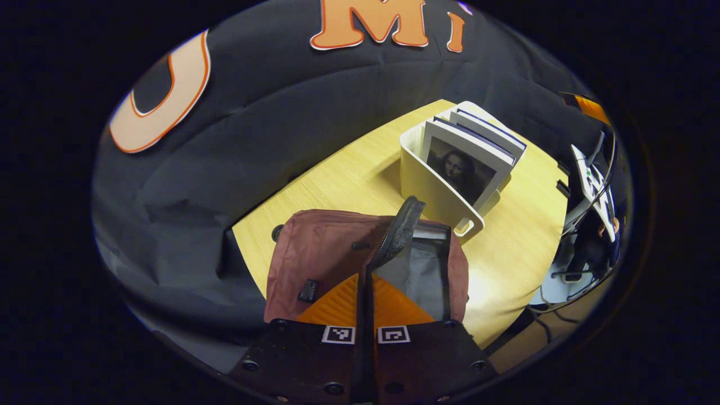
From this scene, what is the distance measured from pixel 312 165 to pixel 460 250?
1.563 feet

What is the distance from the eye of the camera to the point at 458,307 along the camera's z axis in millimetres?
263

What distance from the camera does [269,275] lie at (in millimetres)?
281

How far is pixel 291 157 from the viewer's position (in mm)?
419

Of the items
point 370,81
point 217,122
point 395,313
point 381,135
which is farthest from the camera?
point 381,135

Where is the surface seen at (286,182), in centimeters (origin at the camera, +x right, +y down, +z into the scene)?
(-21.2, -8.2, 49.9)

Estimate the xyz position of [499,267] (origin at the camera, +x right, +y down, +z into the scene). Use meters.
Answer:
(0.346, 0.168, 0.316)

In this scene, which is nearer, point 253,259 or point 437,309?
point 437,309

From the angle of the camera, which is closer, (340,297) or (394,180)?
(340,297)

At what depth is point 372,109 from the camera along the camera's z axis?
48.0 cm

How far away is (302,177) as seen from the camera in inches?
21.35

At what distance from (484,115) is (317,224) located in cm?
58.6

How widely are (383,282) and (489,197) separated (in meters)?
0.269

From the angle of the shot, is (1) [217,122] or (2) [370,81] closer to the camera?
(1) [217,122]

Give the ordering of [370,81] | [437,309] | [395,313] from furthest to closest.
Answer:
[370,81] > [437,309] > [395,313]

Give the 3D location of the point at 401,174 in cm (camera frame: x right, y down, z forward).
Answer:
(10.1, -8.5, 40.2)

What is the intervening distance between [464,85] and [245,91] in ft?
3.777

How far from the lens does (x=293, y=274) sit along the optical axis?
0.288 meters

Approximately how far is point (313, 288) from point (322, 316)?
0.220 m

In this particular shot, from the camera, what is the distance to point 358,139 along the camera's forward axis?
607 mm

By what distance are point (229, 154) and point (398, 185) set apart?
0.425 m

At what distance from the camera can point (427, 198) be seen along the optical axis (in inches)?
14.75

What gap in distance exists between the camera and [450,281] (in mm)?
295
